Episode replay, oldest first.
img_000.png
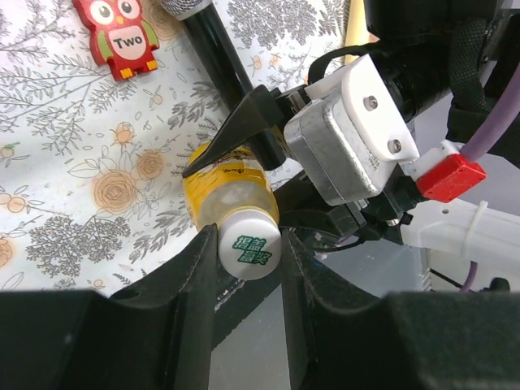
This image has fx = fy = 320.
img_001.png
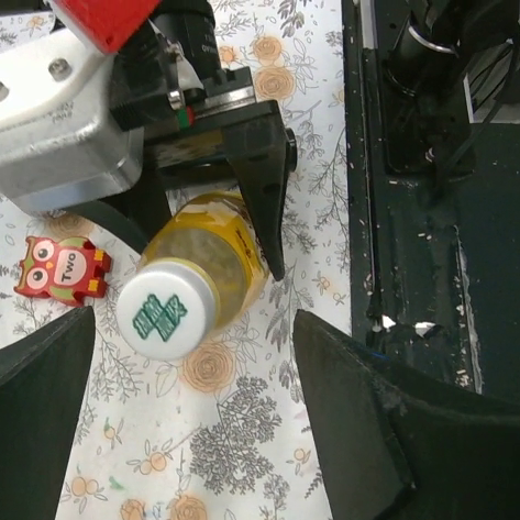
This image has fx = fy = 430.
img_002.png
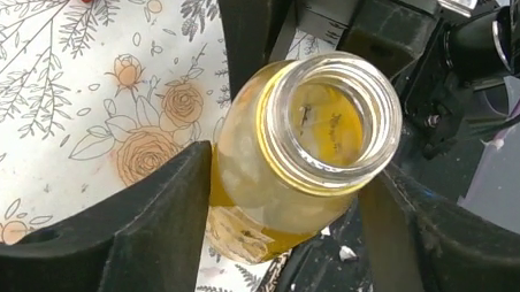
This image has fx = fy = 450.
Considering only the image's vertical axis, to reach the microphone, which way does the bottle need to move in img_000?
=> up
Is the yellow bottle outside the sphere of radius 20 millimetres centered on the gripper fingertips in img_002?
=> yep
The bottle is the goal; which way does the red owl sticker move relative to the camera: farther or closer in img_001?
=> closer
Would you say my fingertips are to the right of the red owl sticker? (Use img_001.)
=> yep
